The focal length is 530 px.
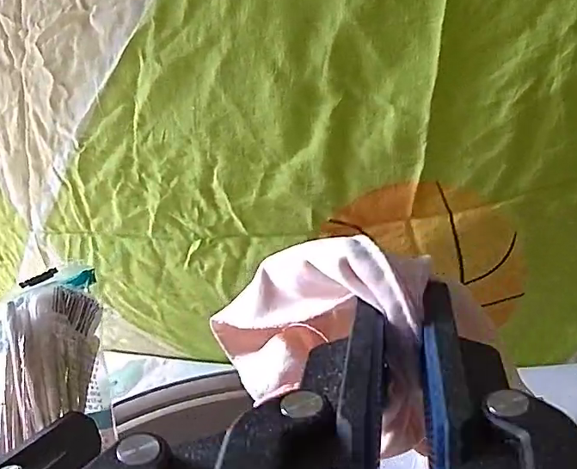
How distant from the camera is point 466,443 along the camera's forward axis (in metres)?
0.078

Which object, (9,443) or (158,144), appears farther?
(158,144)

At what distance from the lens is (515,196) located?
0.920ft

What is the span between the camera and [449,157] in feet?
0.925

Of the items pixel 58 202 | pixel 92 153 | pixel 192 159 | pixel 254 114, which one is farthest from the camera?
pixel 58 202

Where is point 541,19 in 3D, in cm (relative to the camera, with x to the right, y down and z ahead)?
(13.0, -11.2, 23.7)

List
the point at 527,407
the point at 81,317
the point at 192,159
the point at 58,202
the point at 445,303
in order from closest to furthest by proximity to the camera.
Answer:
the point at 527,407, the point at 445,303, the point at 81,317, the point at 192,159, the point at 58,202

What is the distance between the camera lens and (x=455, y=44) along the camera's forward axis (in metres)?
0.258

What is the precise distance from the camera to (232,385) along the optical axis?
314mm

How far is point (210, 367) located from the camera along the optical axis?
0.436 m

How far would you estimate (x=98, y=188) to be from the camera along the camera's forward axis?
383 millimetres

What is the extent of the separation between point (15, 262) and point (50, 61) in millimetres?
211

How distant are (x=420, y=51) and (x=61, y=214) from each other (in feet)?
1.019

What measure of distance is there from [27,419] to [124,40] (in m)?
0.258

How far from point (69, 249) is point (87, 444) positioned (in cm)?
30.2

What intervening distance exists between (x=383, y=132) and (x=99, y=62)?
208 millimetres

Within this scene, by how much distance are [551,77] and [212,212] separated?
8.96 inches

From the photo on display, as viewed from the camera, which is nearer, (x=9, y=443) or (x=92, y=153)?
(x=9, y=443)

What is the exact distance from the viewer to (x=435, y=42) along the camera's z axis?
0.855 feet

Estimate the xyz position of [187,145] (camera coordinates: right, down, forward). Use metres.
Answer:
(-0.068, -0.057, 0.340)

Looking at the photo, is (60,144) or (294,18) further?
(60,144)

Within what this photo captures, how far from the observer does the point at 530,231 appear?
11.37 inches

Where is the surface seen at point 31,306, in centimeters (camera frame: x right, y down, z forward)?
(-9.7, 2.9, 18.0)
